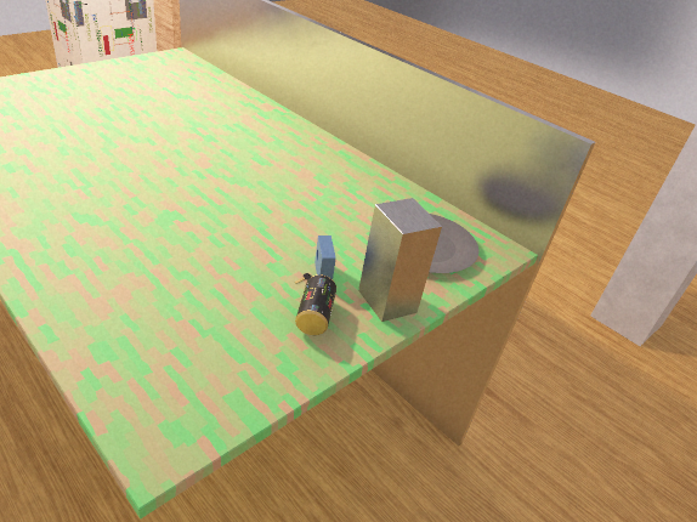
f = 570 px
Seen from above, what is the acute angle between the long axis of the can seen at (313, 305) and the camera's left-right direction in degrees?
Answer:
82 degrees
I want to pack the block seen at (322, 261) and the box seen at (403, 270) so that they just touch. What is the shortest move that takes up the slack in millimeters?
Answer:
60mm
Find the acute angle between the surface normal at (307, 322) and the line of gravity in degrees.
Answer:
90 degrees
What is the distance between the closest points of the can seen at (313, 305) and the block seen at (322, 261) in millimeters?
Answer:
40mm
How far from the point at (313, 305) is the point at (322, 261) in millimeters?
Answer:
141mm
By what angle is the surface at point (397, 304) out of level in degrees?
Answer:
90 degrees
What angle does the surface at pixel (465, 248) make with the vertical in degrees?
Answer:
78 degrees
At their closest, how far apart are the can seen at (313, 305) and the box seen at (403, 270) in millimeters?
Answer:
67mm
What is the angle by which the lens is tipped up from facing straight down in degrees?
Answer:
53 degrees
